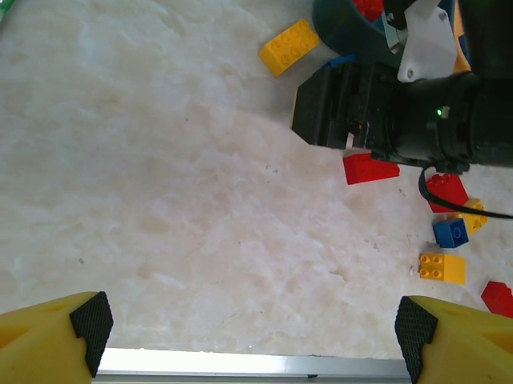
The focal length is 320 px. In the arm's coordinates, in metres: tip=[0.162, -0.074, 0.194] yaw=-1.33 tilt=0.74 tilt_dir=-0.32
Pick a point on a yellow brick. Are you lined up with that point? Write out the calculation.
Yellow brick: at (296, 40)
Where the gripper would land if lowered straight down: (155, 266)
Gap right in the image ≈ 0.128 m
Gap up in the image ≈ 0.229 m
Image right, in the arm's axes = (cos(yaw), sin(yaw)) = (cos(-1.33), sin(-1.33)) = (0.238, -0.971)
Image up, in the arm's axes = (-sin(yaw), cos(yaw)) = (0.971, 0.238)
Move = gap right × image right + gap up × image up = 0.128 × (0.238, -0.971) + 0.229 × (0.971, 0.238) = (0.253, -0.070) m
Goal = tip + move = (0.162, -0.074) + (0.253, -0.070) = (0.415, -0.144) m
Length of the move = √(0.253² + (-0.070)²) = 0.263 m
Lined up (within 0.02 m)? 0.263 ≥ 0.02, so no
